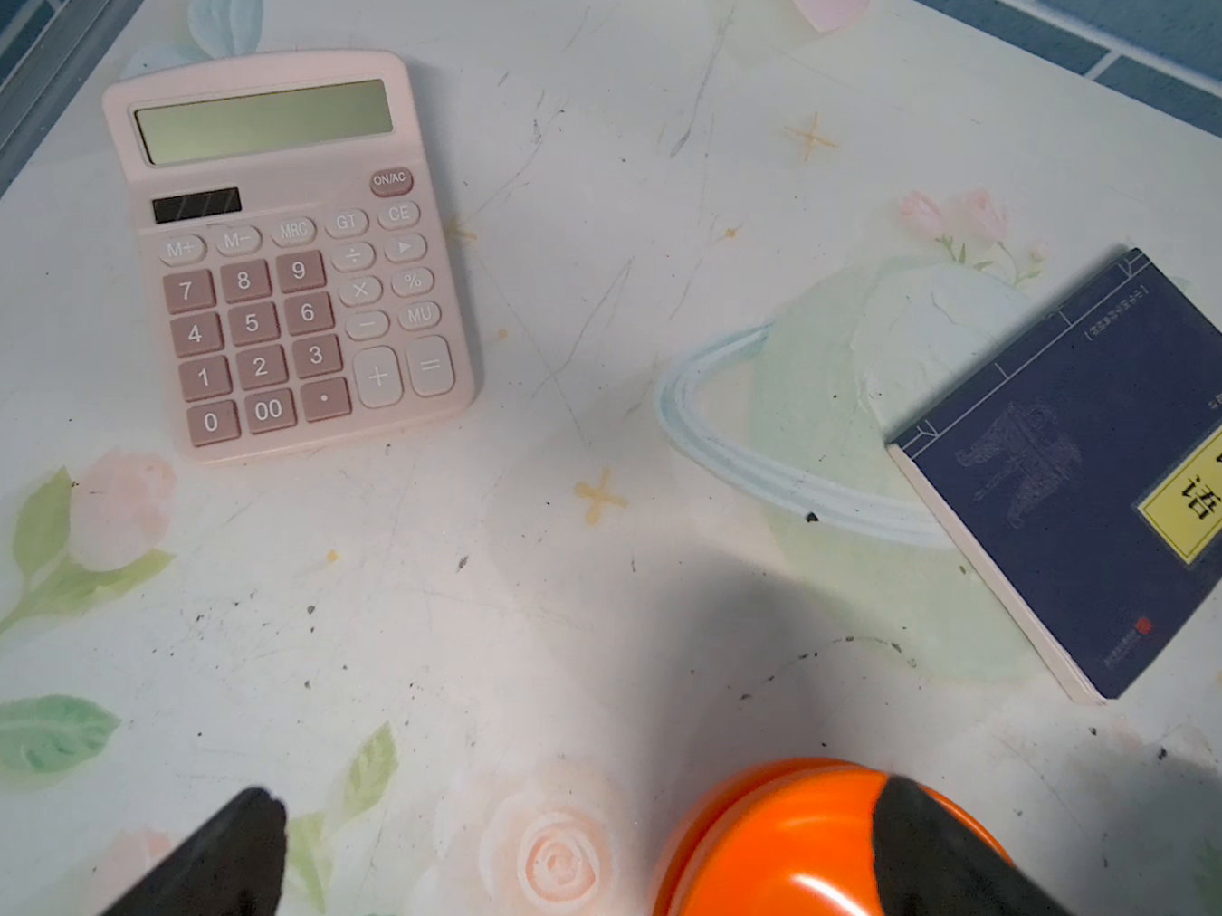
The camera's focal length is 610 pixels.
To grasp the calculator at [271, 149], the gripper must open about 11.5 cm.
